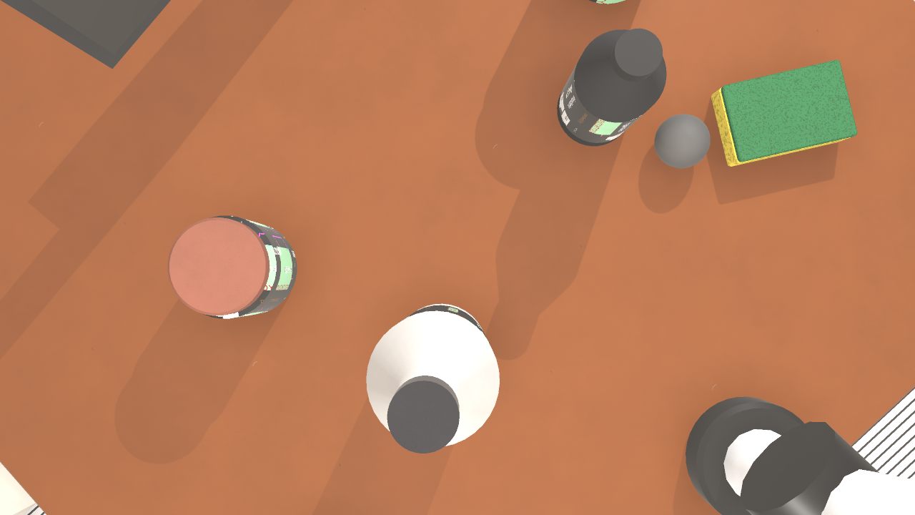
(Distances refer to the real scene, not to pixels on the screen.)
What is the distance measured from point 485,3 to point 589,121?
6.06 inches

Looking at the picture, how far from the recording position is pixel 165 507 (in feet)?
1.980

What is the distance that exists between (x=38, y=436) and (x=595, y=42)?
535 millimetres

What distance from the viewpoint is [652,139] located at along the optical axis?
61.3 centimetres

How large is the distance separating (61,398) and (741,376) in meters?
0.557

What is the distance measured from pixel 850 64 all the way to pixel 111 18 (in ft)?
1.851

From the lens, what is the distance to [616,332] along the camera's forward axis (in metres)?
0.608

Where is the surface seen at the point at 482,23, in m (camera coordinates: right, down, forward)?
(0.021, -0.194, 0.616)

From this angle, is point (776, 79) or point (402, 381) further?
point (776, 79)

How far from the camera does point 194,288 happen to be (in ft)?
1.690

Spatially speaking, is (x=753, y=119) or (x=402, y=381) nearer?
(x=402, y=381)

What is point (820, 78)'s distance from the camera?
0.585 meters

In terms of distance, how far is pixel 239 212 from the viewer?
0.611 m

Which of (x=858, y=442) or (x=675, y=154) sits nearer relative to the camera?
(x=675, y=154)

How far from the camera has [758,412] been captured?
57.0 cm

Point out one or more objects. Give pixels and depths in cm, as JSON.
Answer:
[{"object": "bottle", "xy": [612, 86], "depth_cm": 48.5}, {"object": "sponge", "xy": [783, 113], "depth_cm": 58.4}]

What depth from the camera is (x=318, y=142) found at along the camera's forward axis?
613mm

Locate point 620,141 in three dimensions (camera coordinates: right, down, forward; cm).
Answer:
(13.5, -9.6, 61.3)
